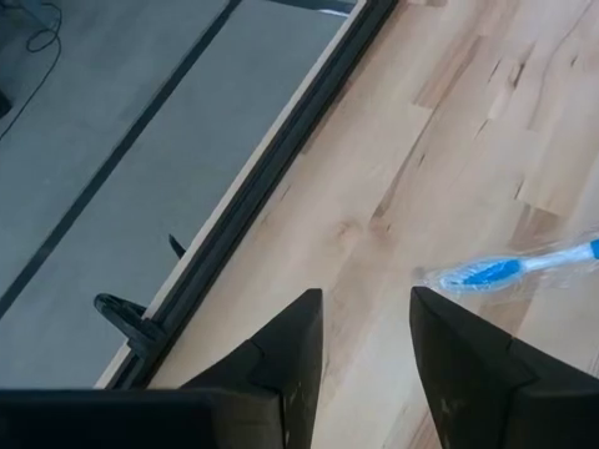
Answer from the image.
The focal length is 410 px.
Operator: the depth at the spot at x=79, y=114?
Robot: About 2.12 m from the camera.
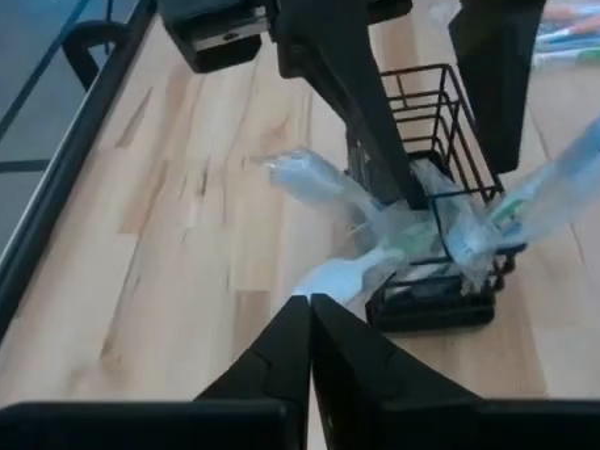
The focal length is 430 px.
Operator: the depth at the spot at x=218, y=80?
Robot: About 0.50 m from the camera.
